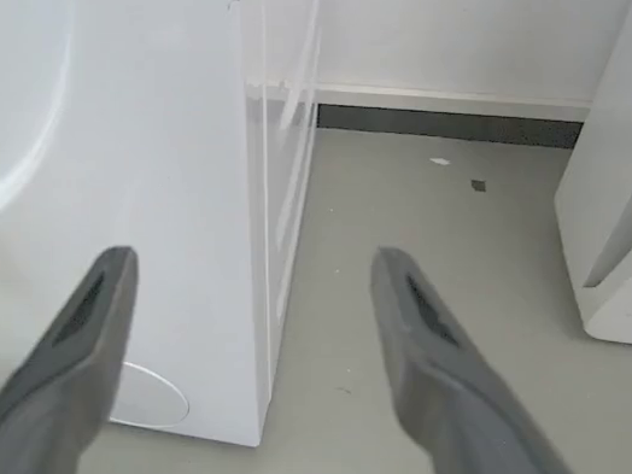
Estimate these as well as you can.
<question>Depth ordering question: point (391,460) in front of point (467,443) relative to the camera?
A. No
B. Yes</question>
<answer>A. No</answer>
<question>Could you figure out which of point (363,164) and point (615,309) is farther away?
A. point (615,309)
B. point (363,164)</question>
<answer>B. point (363,164)</answer>
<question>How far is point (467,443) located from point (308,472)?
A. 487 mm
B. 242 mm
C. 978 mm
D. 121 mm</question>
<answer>A. 487 mm</answer>
